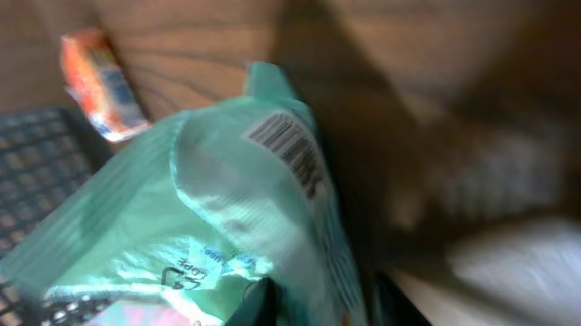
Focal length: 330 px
1. Trimming one side off the image so that the orange-red pack @ [99, 86] stays in, which side goes, the right or left?
Right.
2. If this photo were printed on clear film and viewed from the front, would the barcode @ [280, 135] be on the right or left of the mint-green pack @ [182, 250]?
Right.
3. If a tool must reach the barcode from the side facing the orange-red pack @ [99, 86], is that left or right, from the camera's view?
Left.
